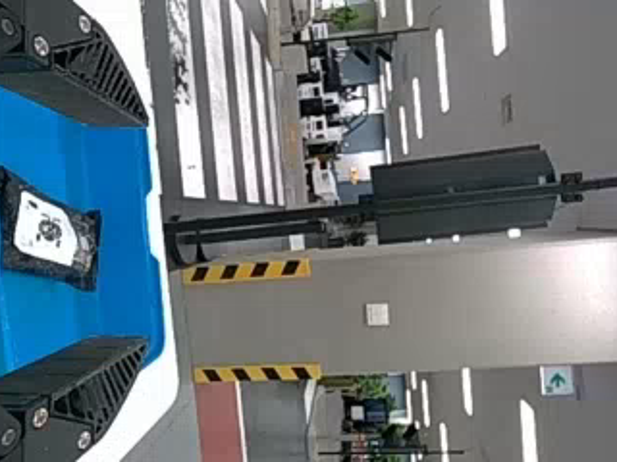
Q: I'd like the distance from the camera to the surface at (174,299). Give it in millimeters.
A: 2404 mm
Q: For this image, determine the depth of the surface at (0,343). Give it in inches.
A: 11.1 in
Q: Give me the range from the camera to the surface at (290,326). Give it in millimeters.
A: 2513 mm
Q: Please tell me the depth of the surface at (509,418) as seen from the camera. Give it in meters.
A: 4.763 m
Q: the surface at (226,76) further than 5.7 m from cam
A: nope
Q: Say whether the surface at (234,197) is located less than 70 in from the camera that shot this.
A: nope
